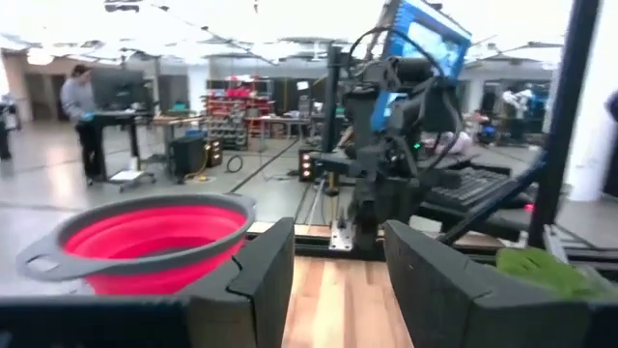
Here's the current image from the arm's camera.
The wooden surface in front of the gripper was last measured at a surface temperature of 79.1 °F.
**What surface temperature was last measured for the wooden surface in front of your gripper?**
79.1 °F

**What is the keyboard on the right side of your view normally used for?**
It is normally used for typing and entering commands into a computer.

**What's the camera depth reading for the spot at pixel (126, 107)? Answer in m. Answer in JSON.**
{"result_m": 3.73}

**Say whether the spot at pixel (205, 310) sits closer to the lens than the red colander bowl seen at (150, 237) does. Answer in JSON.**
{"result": true}

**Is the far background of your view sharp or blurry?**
The far background looks blurry.

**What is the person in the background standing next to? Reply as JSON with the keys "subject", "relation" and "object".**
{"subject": "person", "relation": "next to", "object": "desk"}

